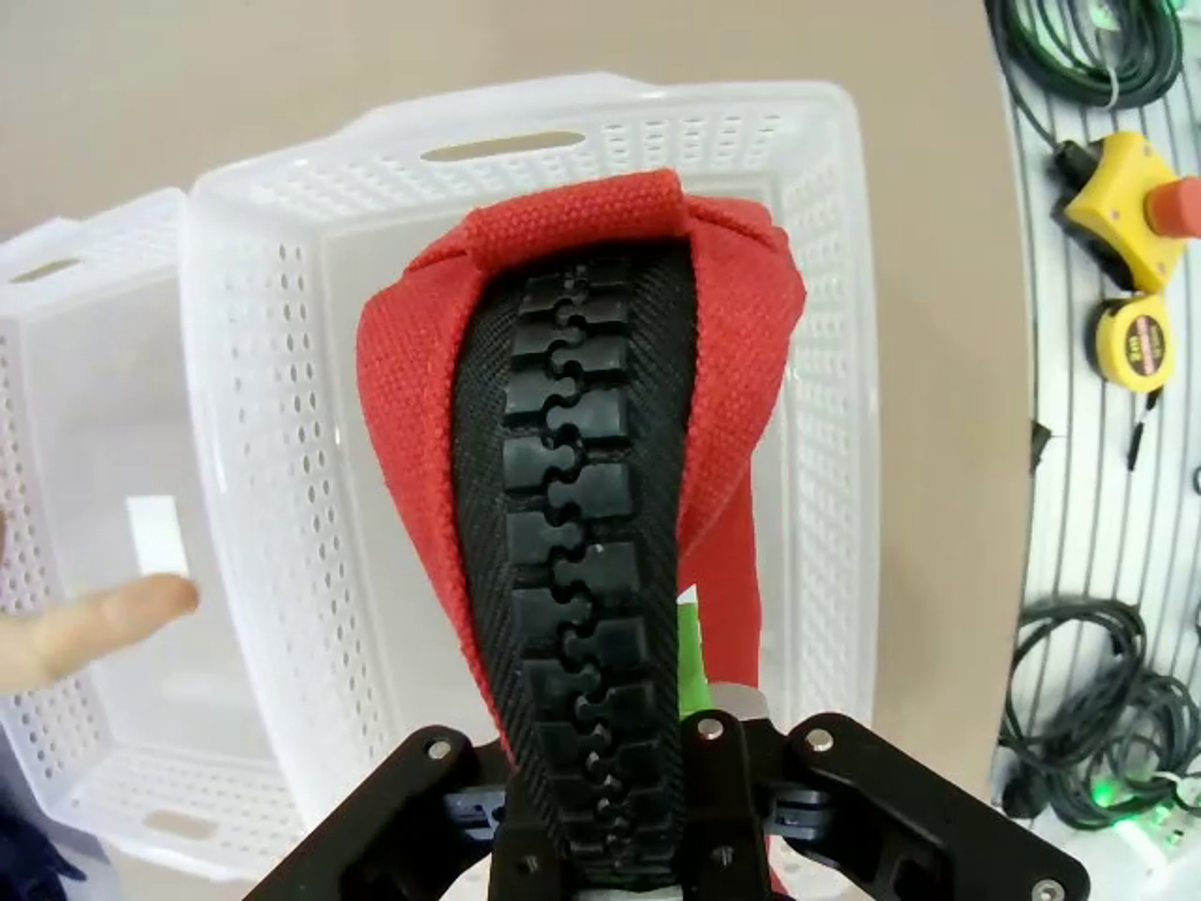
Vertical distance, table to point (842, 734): 17.4 cm
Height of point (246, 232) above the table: 5.1 cm
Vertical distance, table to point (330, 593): 2.6 cm
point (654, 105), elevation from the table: 7.2 cm
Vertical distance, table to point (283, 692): 6.6 cm
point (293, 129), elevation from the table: 0.0 cm
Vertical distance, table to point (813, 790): 18.2 cm
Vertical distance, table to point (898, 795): 18.9 cm
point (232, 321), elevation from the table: 5.9 cm
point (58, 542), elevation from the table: 0.0 cm
